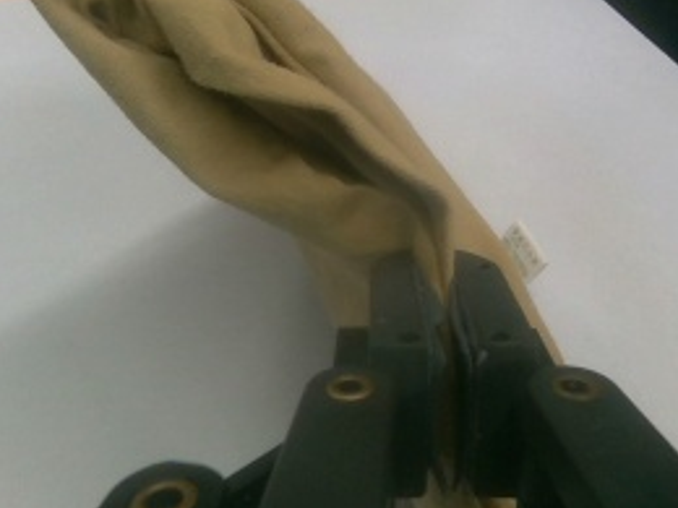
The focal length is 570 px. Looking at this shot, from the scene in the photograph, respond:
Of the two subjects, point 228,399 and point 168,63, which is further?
point 228,399

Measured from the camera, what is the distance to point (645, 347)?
0.853 feet

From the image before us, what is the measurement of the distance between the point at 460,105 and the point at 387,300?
0.847 ft

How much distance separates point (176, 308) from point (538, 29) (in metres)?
0.347

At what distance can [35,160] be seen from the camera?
0.217 meters

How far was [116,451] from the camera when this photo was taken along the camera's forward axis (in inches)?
6.65

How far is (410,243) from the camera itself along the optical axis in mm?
106

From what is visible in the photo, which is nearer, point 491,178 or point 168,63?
point 168,63

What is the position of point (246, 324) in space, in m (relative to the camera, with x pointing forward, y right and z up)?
(0.205, -0.033, -0.025)

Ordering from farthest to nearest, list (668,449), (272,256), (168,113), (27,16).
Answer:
(27,16)
(272,256)
(168,113)
(668,449)

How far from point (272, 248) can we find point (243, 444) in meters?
0.078

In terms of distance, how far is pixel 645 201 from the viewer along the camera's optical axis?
330mm

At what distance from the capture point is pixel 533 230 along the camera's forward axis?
0.925 ft

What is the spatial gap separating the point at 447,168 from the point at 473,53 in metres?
0.116

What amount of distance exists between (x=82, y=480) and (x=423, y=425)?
0.125 m

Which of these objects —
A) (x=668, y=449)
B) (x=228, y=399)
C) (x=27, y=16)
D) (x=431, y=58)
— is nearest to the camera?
(x=668, y=449)

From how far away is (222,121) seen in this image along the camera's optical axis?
3.91 inches

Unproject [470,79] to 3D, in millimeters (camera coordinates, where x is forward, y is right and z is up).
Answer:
(343, 81, 107)

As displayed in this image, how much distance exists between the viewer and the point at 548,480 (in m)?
0.065

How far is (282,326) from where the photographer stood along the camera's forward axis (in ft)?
0.685

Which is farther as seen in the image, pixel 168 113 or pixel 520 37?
pixel 520 37

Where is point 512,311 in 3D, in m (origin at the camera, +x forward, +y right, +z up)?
(0.088, 0.027, -0.009)

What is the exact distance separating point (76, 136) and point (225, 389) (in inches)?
4.66
